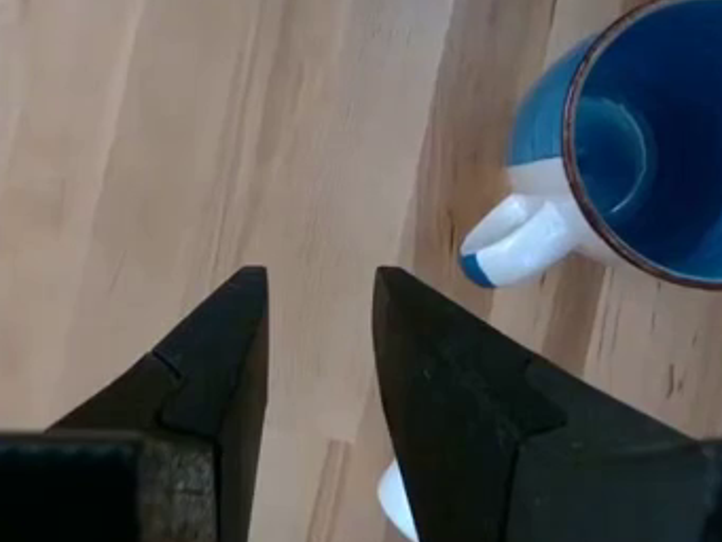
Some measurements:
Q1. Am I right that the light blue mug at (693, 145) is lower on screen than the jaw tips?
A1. No.

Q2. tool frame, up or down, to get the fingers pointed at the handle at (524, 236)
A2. Go down.

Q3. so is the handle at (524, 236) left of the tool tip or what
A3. no

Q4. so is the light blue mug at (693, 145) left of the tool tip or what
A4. no

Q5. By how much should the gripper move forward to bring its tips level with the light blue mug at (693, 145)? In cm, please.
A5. Estimated 15.2 centimeters.

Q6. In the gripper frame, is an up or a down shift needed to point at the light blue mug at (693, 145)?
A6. The gripper should go down.

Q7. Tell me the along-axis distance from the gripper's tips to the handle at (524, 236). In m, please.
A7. 0.102 meters forward.

